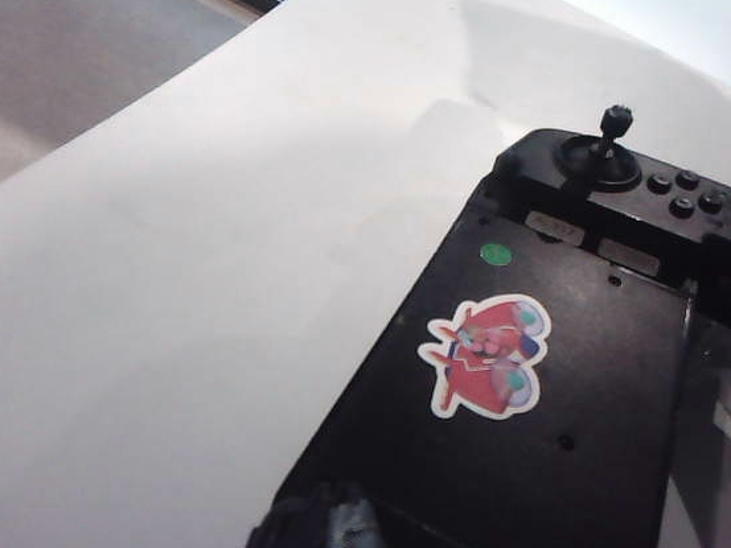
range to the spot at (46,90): 124 cm
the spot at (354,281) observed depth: 21 cm
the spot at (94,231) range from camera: 19 cm
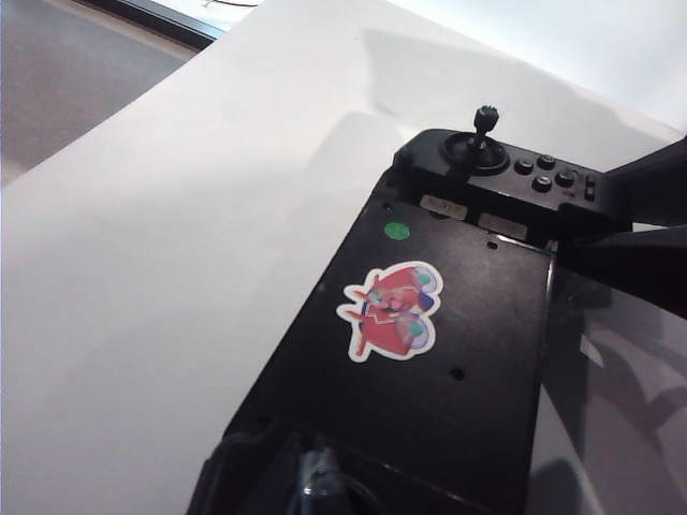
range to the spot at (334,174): 25 cm
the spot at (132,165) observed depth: 22 cm
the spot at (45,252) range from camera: 18 cm
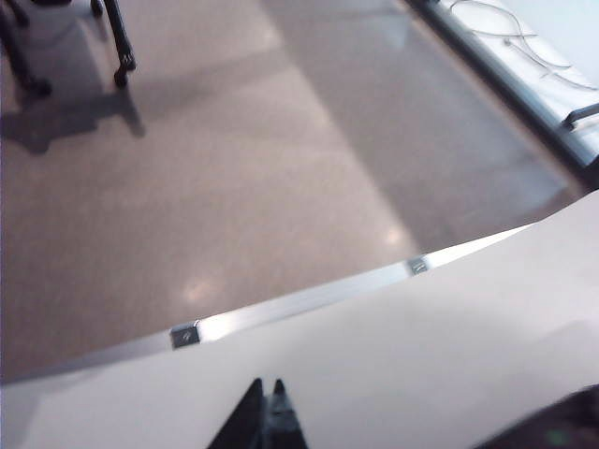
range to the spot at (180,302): 105 cm
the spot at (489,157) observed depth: 152 cm
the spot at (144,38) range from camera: 163 cm
